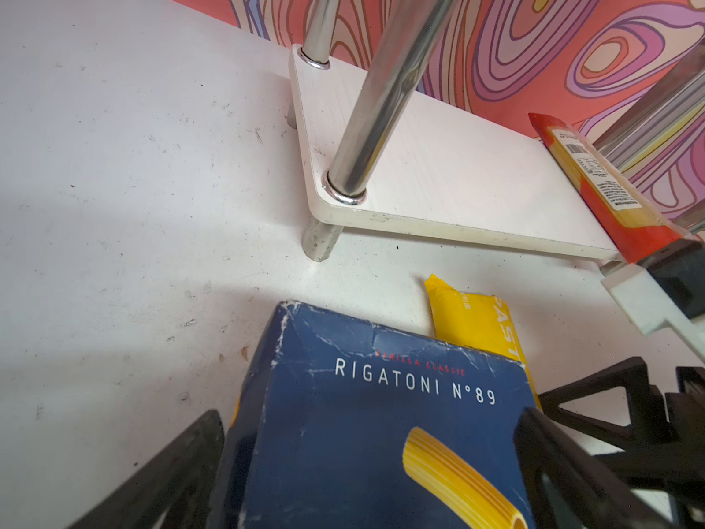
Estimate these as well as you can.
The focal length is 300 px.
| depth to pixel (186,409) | 15.5 cm |
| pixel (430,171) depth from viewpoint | 24.9 cm |
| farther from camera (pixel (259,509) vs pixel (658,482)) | pixel (658,482) |
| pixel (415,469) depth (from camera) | 11.5 cm |
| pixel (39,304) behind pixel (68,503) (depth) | 3.0 cm |
